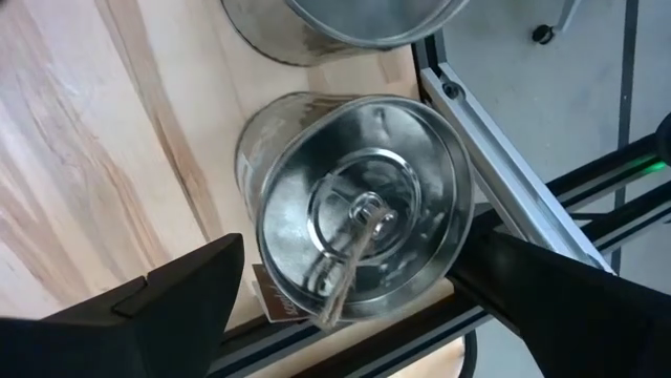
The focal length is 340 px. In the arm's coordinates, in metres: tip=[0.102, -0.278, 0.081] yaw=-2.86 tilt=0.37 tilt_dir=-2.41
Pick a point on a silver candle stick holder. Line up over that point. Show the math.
Silver candle stick holder: at (361, 205)
Spot straight below the gripper: (341, 228)
Offset right in the picture: about 0.009 m
Offset up in the picture: about 0.009 m
Picture right, in the arm's axes = (cos(yaw), sin(yaw)) = (cos(-2.86), sin(-2.86)) = (-0.961, -0.278)
Picture up, in the arm's axes = (-sin(yaw), cos(yaw)) = (0.278, -0.961)
Move = offset right * picture right + offset up * picture up = 0.009 * (-0.961, -0.278) + 0.009 * (0.278, -0.961) = (-0.006, -0.011) m
Goal = tip + move = (0.102, -0.278) + (-0.006, -0.011) = (0.096, -0.289) m
Distance to move = sqrt((-0.006)^2 + (-0.011)^2) = 0.013 m
Lined up already (within 0.02 m)? 0.013 < 0.02, so yes
